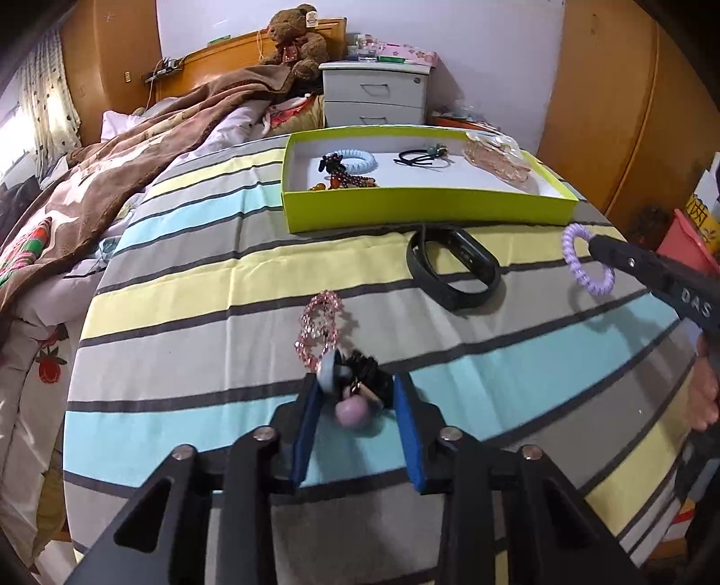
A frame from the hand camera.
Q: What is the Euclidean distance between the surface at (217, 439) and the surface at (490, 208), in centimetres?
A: 24.0 cm
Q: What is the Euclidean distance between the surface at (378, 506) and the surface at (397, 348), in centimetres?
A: 7.8 cm
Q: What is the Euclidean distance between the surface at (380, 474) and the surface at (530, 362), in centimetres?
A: 10.2 cm
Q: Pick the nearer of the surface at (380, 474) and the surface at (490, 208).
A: The surface at (380, 474)
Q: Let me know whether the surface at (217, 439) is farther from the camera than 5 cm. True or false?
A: True
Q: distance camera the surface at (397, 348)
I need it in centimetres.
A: 14.1 cm
